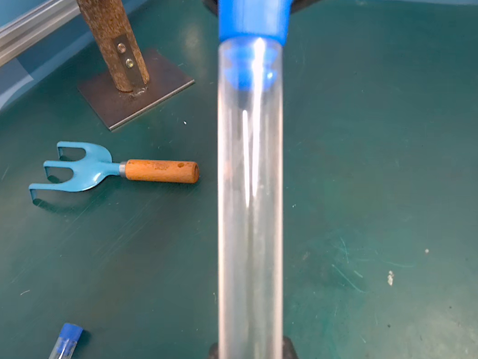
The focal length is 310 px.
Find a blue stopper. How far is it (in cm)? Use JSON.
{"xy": [247, 8], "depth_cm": 6.1}
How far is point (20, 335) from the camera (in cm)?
25.6
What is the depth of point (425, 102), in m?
0.37
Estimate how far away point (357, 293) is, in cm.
24.7
